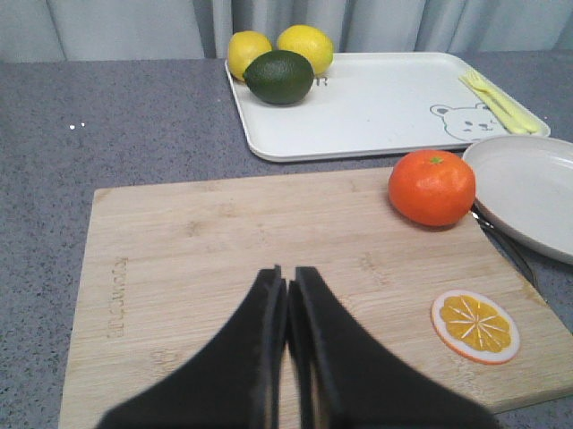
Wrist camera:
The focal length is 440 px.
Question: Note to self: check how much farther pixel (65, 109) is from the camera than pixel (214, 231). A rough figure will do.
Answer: 157 millimetres.

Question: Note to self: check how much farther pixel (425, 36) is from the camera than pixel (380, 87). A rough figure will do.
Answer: 136 millimetres.

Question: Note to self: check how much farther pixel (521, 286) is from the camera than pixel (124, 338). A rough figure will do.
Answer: 62 millimetres.

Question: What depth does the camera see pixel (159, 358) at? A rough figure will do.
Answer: 268 millimetres.

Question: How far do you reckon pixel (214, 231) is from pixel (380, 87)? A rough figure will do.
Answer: 376 millimetres.

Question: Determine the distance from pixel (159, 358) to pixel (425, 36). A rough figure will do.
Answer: 692 millimetres.

